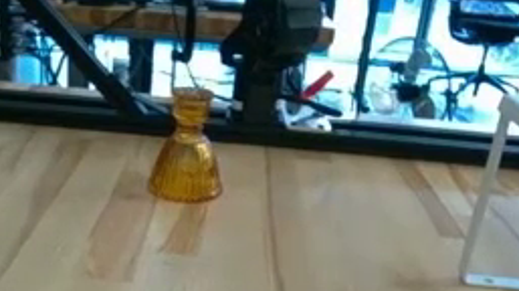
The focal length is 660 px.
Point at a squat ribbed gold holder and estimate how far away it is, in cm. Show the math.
Location: (184, 176)
Opposite edges: (185, 89), (185, 201)
Apparent size = 201 - 89 = 112 px
Physical size ≈ 9.7 cm
Depth = focal length × physical size / apparent size = 660 × 9.7 / 112 = 57.2 cm
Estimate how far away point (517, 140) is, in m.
0.76
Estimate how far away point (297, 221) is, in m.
0.56
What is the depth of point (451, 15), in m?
3.10
